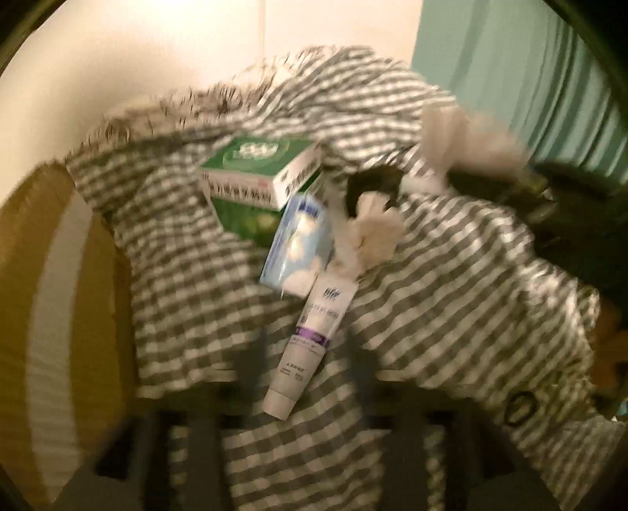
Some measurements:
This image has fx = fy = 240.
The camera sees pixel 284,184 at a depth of 178 millimeters.
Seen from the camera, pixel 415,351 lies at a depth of 167 millimeters.
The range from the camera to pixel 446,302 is 190 millimeters.
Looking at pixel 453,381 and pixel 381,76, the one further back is pixel 381,76.
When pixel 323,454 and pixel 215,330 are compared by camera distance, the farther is pixel 215,330.
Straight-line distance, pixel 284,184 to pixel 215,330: 128 millimeters.
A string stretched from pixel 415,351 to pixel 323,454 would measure 104 millimeters.
